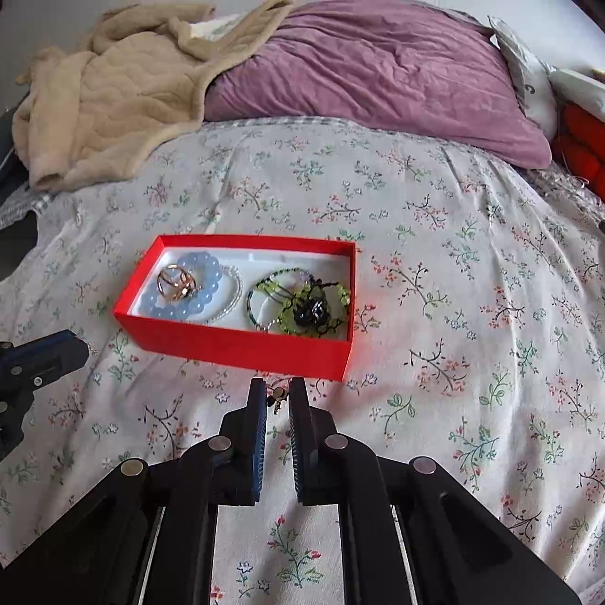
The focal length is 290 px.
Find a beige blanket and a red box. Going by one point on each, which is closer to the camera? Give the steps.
Beige blanket: pixel (102, 105), depth ≈ 50.6 cm
Red box: pixel (283, 353), depth ≈ 19.1 cm
Depths: 19.1 < 50.6
Answer: red box
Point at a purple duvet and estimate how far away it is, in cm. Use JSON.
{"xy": [405, 87], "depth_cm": 40.1}
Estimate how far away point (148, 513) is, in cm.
5.2
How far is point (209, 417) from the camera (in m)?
0.20
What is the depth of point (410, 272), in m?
0.26
